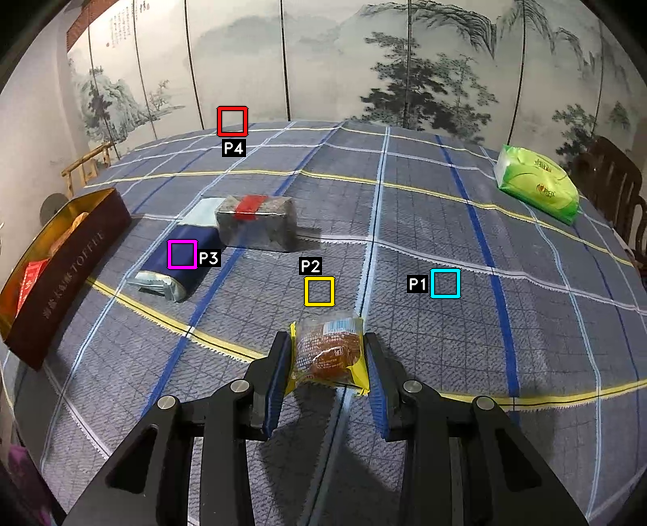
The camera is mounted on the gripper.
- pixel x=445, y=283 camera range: 163 mm
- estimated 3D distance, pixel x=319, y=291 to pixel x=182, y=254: 110 mm
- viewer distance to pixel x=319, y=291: 163 mm
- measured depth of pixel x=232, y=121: 991 mm
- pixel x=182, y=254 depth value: 170 mm
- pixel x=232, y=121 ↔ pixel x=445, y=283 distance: 1238 mm
